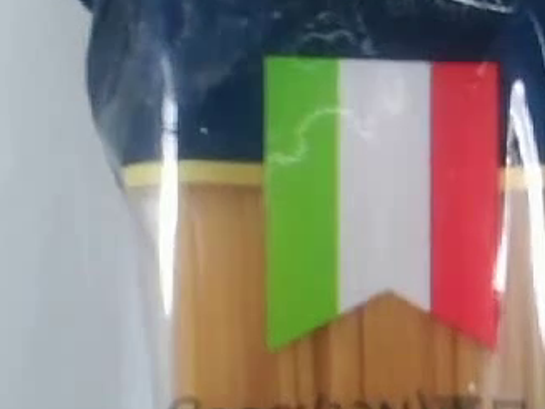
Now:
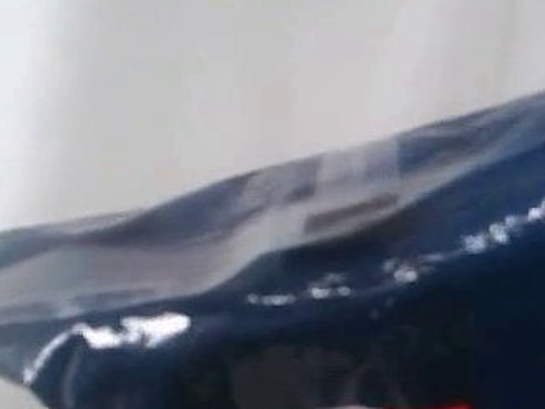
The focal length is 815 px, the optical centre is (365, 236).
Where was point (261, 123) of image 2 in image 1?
out of view
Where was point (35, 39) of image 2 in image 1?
out of view
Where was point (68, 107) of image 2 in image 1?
out of view
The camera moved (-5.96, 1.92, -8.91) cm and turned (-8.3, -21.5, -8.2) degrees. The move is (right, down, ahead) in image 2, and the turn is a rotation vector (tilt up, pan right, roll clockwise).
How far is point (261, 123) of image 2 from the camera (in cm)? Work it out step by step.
In image 1: out of view, so can't triangulate
Estimated depth ≈ 59.7 cm
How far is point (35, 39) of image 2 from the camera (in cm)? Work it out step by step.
In image 1: out of view, so can't triangulate
Estimated depth ≈ 50.2 cm
